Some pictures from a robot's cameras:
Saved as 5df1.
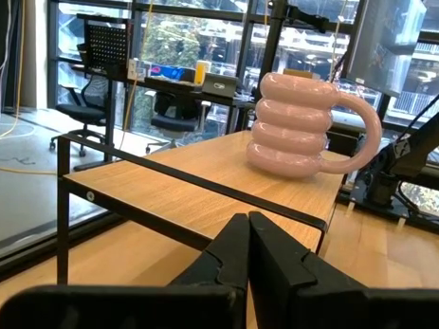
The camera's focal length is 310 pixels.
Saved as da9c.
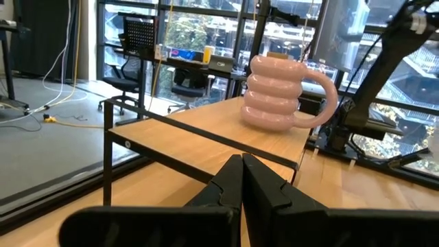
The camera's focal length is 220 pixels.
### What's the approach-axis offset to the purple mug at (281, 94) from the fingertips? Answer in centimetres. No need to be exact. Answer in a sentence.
The along-axis distance from the fingertips to the purple mug at (281, 94) works out to 21 cm.

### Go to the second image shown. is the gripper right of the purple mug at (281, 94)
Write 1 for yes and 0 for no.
0

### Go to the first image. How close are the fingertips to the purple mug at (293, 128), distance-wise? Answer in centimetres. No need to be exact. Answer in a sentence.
The straight-line distance between the gripper tips and the purple mug at (293, 128) is 22 cm.

